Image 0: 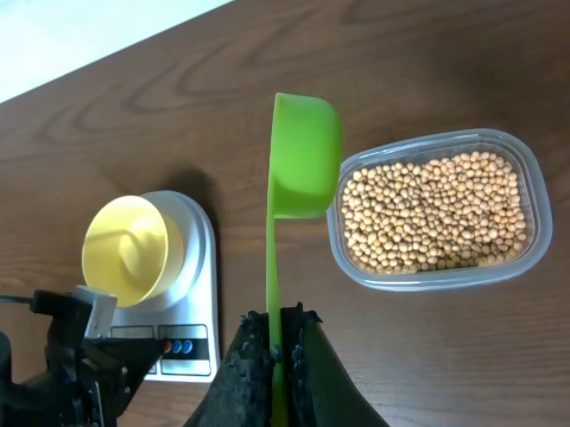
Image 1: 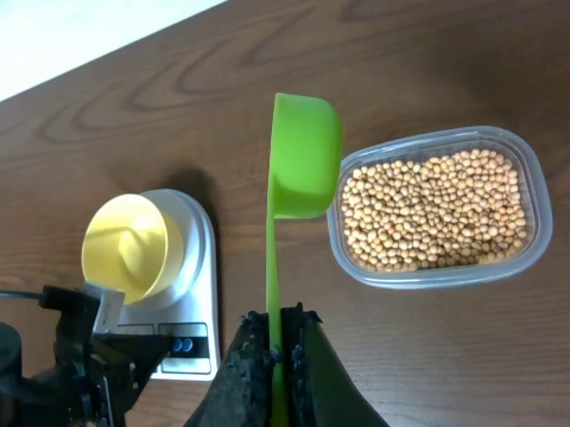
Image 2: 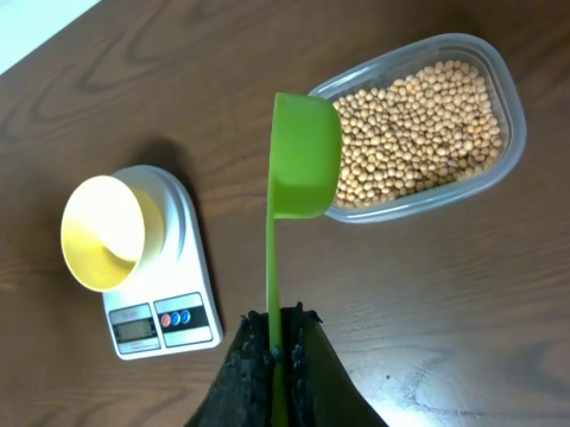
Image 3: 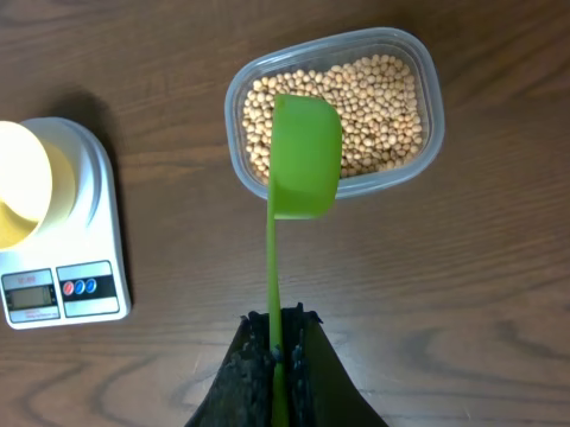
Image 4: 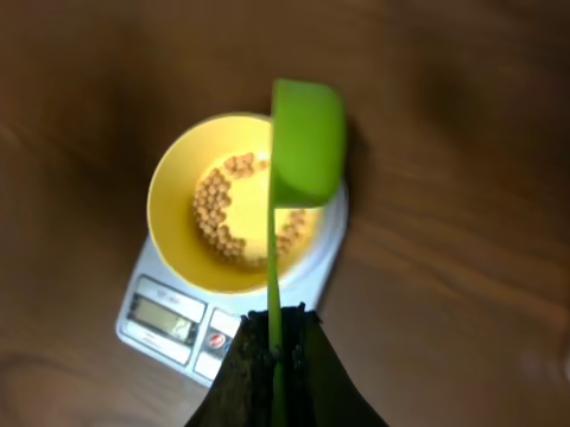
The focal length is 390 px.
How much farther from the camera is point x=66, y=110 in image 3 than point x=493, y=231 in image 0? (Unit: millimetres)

114 millimetres

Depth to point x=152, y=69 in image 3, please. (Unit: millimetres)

403 millimetres

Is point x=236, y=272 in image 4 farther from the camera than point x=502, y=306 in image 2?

no

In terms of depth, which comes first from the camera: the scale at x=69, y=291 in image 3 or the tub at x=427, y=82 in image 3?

the tub

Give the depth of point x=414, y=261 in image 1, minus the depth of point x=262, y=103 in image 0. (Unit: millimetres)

-159 millimetres

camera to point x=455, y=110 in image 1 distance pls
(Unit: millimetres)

383 millimetres

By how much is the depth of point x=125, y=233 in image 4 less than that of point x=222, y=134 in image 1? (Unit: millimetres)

128 millimetres

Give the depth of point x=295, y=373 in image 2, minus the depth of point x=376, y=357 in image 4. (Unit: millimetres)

-229 millimetres

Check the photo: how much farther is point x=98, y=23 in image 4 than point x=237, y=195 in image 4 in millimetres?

105 millimetres

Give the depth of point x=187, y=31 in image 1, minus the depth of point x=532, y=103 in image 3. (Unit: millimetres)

214 millimetres

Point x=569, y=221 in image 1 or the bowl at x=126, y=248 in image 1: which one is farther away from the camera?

the bowl at x=126, y=248 in image 1

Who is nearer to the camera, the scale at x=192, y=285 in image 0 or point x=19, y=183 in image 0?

the scale at x=192, y=285 in image 0

